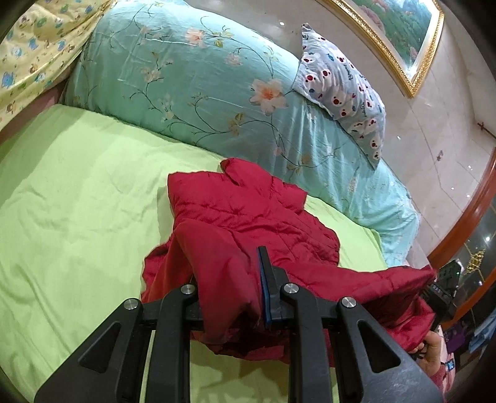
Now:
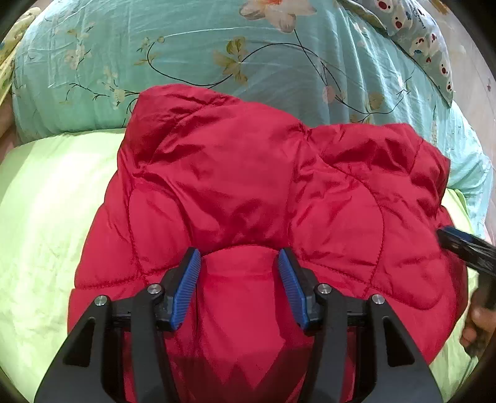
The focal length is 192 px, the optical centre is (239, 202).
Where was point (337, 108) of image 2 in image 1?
[280, 159]
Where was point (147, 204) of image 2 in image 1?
[199, 178]
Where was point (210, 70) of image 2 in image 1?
[223, 124]
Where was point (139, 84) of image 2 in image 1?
[183, 116]
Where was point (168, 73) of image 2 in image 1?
[202, 117]
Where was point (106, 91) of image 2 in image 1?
[161, 109]
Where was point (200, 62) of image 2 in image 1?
[220, 118]
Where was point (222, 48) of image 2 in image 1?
[233, 116]
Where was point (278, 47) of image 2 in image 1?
[260, 122]
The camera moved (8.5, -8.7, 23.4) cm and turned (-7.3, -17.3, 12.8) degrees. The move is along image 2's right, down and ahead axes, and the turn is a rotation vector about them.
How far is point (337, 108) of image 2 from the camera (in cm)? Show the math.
In image 1: (280, 159)
Lens distortion: too large to triangulate
Estimated depth ≈ 27.0 cm
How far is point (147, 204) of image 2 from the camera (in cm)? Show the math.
In image 1: (199, 178)
Lens distortion: too large to triangulate
Estimated depth ≈ 12.5 cm
